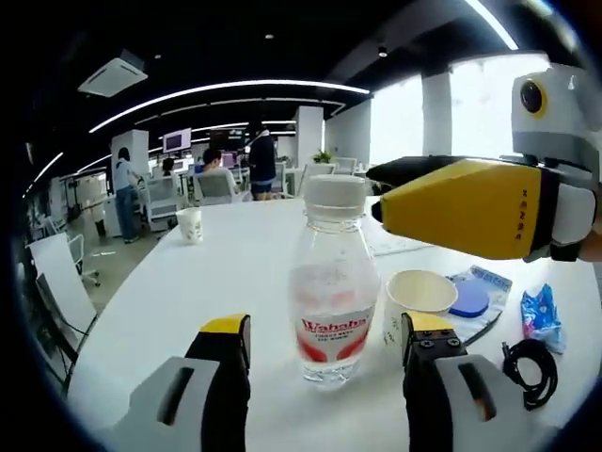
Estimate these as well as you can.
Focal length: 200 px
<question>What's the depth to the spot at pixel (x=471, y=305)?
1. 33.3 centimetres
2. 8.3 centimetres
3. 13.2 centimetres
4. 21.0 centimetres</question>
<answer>4. 21.0 centimetres</answer>
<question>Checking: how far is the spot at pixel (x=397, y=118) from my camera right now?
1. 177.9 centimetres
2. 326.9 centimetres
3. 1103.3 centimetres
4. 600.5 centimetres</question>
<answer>2. 326.9 centimetres</answer>
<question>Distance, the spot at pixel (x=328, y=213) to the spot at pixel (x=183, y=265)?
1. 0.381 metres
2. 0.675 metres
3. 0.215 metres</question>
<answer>1. 0.381 metres</answer>
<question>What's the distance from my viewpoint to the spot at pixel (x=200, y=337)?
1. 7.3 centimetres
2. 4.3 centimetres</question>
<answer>1. 7.3 centimetres</answer>
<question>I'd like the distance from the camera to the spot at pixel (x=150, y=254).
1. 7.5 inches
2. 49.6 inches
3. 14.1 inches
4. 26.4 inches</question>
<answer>3. 14.1 inches</answer>
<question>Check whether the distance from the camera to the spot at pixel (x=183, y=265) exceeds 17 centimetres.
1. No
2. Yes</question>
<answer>2. Yes</answer>
